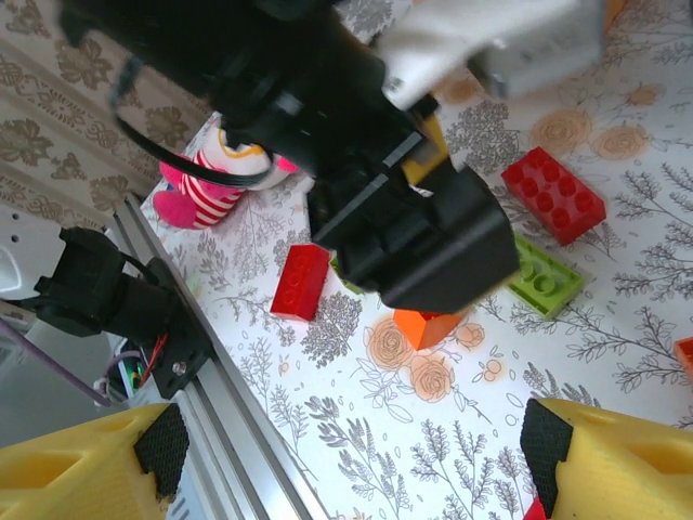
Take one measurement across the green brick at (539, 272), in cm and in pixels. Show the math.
Physical size ≈ 3.2 cm
Edges: (521, 300), (551, 257)
Size in pixels = sqrt((551 - 521)^2 + (300 - 257)^2) = 52 px
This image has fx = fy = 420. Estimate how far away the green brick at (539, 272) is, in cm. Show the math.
Distance from the camera = focal length * physical size / size in pixels = 420 * 3.2 / 52 = 25.8 cm
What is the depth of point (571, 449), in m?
0.08
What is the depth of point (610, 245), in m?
0.25
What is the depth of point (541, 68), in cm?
15.3
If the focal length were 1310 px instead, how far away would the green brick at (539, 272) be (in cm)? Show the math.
Distance from the camera = focal length * physical size / size in pixels = 1310 * 3.2 / 52 = 80.6 cm
